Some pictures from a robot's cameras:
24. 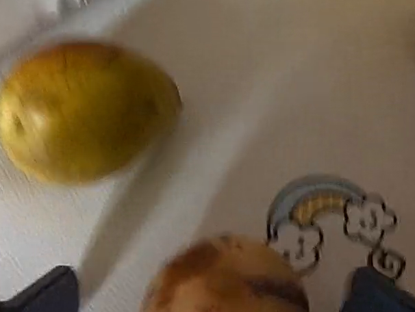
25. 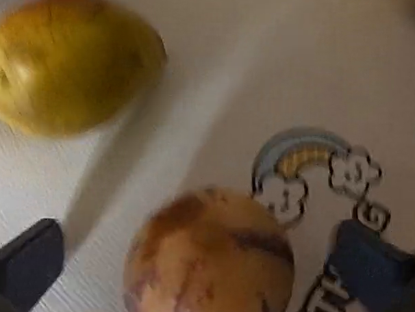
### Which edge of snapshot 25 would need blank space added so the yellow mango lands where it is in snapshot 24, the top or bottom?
Top.

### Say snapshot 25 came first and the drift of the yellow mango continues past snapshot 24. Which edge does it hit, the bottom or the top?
The bottom.

